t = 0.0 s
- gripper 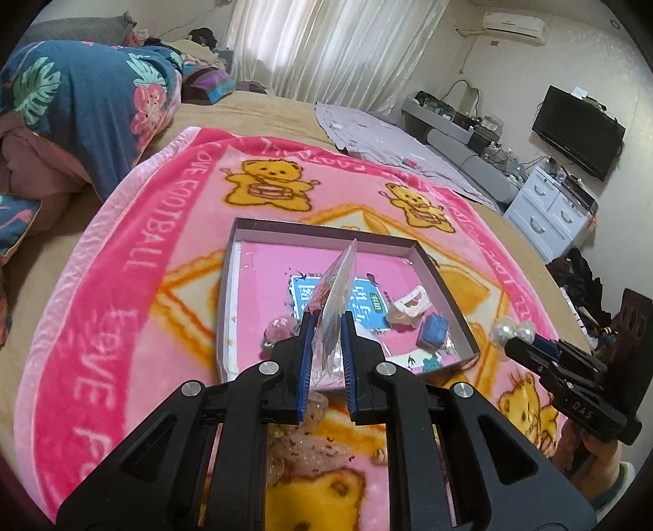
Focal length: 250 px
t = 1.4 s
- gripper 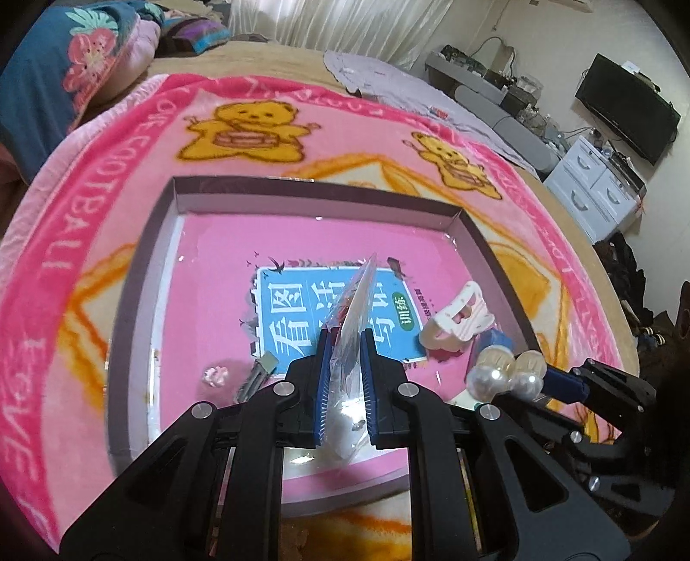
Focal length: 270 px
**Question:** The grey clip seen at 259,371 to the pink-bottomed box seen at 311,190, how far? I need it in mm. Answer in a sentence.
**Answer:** distance from the grey clip seen at 259,371 to the pink-bottomed box seen at 311,190 is roughly 160 mm

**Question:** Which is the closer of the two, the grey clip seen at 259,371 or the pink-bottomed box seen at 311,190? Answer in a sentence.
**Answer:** Of the grey clip seen at 259,371 and the pink-bottomed box seen at 311,190, the one in front from the camera's view is the grey clip.

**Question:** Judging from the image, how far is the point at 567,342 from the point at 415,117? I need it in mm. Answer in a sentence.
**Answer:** The distance separating the point at 567,342 and the point at 415,117 is roughly 553 mm.

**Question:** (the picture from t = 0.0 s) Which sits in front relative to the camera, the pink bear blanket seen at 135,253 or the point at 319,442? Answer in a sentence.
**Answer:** The nearer to the camera, of the pink bear blanket seen at 135,253 and the point at 319,442, is the point at 319,442.

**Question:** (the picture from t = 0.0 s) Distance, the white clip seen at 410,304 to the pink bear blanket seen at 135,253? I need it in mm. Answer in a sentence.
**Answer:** Taking depth into account, the white clip seen at 410,304 and the pink bear blanket seen at 135,253 are 374 mm apart.

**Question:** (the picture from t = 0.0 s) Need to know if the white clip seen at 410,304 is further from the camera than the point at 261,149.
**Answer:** No

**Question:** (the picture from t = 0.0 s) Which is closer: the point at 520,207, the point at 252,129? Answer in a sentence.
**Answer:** Looking at the point at 520,207 and the point at 252,129, the camera sits closer to the point at 252,129.

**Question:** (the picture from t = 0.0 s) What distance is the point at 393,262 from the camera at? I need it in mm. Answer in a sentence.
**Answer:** The estimated depth of the point at 393,262 from the camera is 414 mm.

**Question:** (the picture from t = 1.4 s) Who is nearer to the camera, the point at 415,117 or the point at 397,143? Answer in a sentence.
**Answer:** Of the two, the point at 415,117 and the point at 397,143, the one nearest the camera is the point at 397,143.

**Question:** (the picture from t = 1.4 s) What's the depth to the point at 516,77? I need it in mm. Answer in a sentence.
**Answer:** The picture puts the point at 516,77 at a depth of 1439 mm.

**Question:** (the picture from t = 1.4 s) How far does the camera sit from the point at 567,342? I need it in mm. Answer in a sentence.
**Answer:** Looking through the camera, the point at 567,342 is about 264 mm away.

